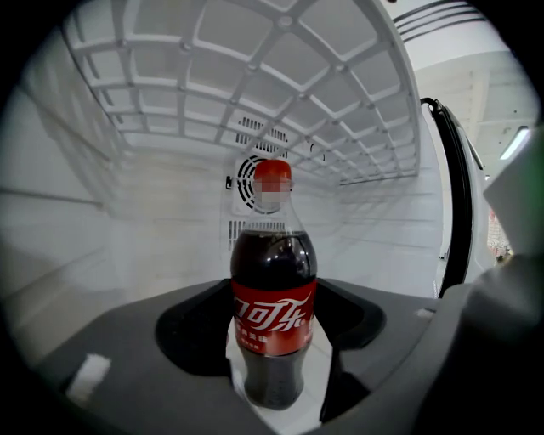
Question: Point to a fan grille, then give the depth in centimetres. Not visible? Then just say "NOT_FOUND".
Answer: [248, 183], 15 cm

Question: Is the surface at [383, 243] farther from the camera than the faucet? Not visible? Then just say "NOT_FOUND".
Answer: NOT_FOUND

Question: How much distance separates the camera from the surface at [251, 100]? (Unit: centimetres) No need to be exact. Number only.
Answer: 15

